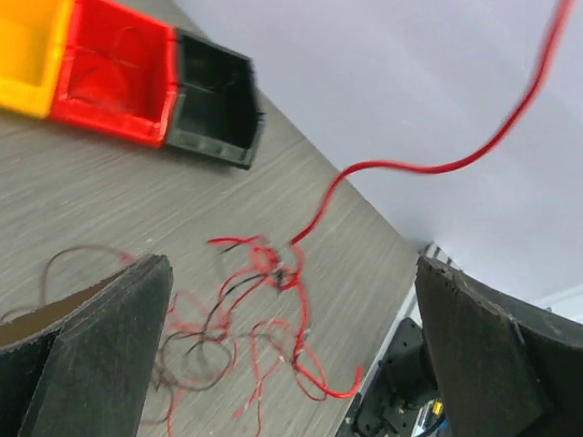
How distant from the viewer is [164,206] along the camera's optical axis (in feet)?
1.626

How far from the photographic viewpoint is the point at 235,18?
0.774m

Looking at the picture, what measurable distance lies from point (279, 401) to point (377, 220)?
0.376 meters

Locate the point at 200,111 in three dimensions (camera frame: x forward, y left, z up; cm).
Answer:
(63.0, 13.6, 16.0)

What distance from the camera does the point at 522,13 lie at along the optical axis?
0.551 meters

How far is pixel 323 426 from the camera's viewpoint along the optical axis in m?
0.446

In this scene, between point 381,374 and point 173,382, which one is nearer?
point 173,382

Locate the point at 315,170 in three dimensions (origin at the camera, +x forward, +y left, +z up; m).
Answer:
(0.704, -0.040, 0.081)

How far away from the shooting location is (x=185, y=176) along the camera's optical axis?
0.539 m

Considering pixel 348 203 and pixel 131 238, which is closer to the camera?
pixel 131 238

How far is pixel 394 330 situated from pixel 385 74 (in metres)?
0.401

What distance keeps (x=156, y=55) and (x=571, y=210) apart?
651 mm

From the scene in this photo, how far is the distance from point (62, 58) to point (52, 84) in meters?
0.030

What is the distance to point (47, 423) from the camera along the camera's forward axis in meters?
0.077

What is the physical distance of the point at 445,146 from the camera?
681mm

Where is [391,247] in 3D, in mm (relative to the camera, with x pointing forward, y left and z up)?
(700, -167, -48)

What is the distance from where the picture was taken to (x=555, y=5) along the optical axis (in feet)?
1.740

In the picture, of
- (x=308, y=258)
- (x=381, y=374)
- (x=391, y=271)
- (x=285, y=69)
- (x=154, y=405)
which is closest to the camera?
(x=154, y=405)

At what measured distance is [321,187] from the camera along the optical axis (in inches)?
27.07

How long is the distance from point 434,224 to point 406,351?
0.983 ft

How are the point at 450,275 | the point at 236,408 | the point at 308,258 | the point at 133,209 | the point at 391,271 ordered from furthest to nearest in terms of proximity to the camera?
the point at 391,271
the point at 308,258
the point at 133,209
the point at 236,408
the point at 450,275

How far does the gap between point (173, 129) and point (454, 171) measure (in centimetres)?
45.2
